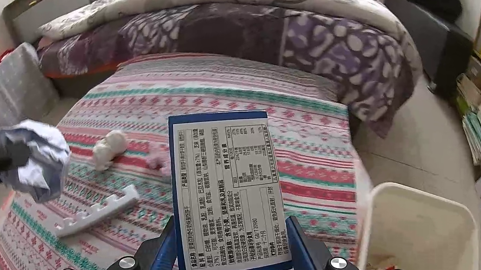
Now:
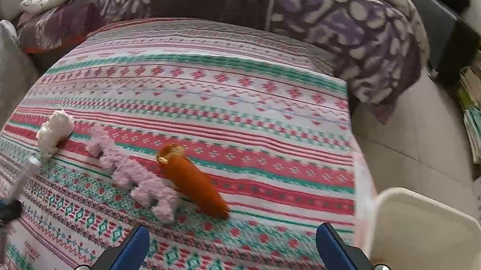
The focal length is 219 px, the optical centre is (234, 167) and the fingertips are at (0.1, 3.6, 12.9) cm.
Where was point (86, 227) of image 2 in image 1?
[149, 222]
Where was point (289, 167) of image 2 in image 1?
[306, 172]
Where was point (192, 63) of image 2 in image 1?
[226, 96]
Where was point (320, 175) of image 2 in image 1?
[329, 176]
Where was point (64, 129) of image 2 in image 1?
[121, 146]
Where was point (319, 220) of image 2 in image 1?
[330, 206]
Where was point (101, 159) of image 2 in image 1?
[161, 169]
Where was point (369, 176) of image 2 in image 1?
[367, 176]
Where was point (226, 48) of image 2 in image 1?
[250, 82]
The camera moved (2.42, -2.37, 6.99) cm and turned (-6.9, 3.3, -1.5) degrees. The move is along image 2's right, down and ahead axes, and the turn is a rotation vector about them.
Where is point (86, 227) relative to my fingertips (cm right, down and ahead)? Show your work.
In image 1: (149, 222)
Lens distortion: too large to triangulate
Depth by eye ≈ 16.4 cm
Right of the camera ≈ -13.8 cm
Down from the camera ≈ 5.6 cm
Offset = (right, down, depth) - fingertips = (-13.8, 5.6, 16.4) - (0.1, 3.6, 12.9) = (-13.9, 2.0, 3.5) cm
Between the fingers? no
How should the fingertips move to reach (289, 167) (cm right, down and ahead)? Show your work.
In image 1: (306, 172)
Lens distortion: small
Without the rotation = (306, 172) rotated by (6.9, -3.3, 1.5) degrees = (293, 147)
Disparity in y = 147 - 167 = -20 px
Pixels from centre = 147 - 167 = -20 px
Depth = (focal length × move down - pixels from centre × move ahead) / disparity = (219 × (-2.37) - (-20) × 6.99) / (-20) = (-519.03 - (-139.8)) / (-20) = -379.23 / (-20) = 19.0 cm
Right of the camera = (x - centre x) × depth / focal length = (289 - 234) × 19.0 / 219 = 4.8 cm
Down from the camera = (y - centre y) × depth / focal length = (167 - 167) × 19.0 / 219 = 0.0 cm
Offset = (right, down, depth) - fingertips = (4.8, 0.0, 19.0) - (0.1, 3.6, 12.9) = (4.7, -3.6, 6.1) cm
Between the fingers? no
